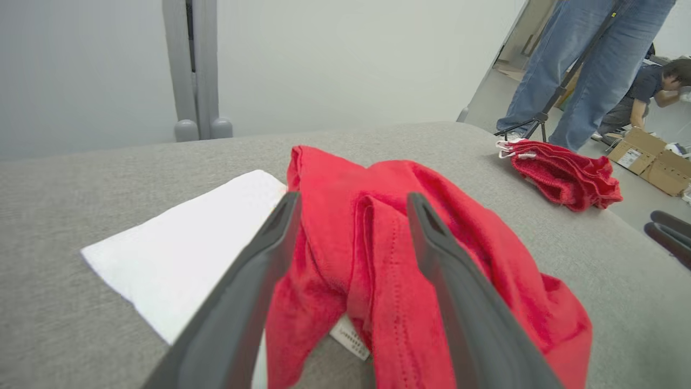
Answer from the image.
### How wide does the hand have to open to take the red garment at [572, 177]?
7.3 cm.

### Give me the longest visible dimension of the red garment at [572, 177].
14.3 cm.

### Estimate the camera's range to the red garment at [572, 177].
35.0 cm.

